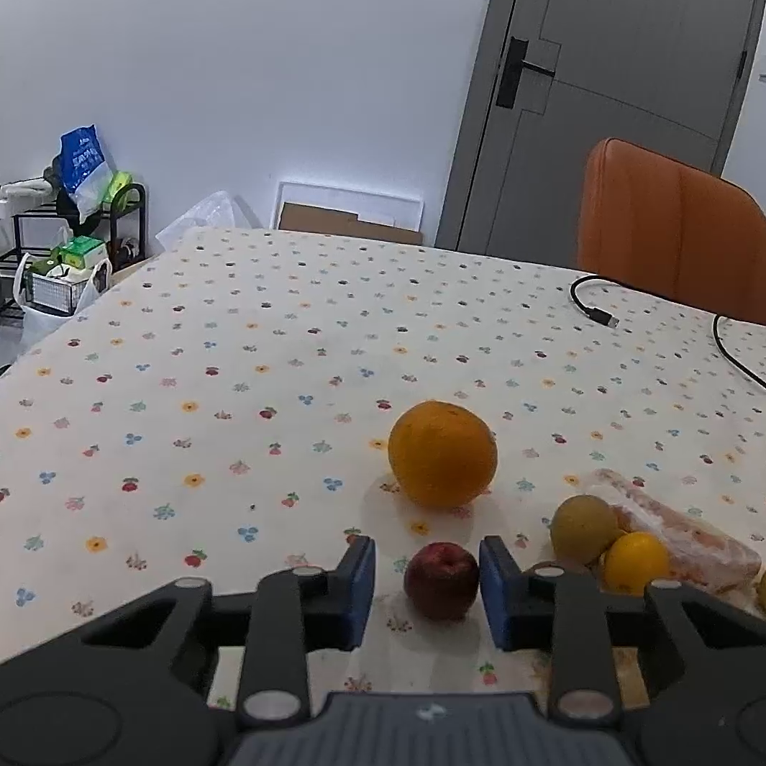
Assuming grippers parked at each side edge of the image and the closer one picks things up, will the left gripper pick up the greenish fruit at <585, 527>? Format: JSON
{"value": "no"}
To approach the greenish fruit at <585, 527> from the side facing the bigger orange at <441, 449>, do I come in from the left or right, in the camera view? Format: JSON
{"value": "left"}
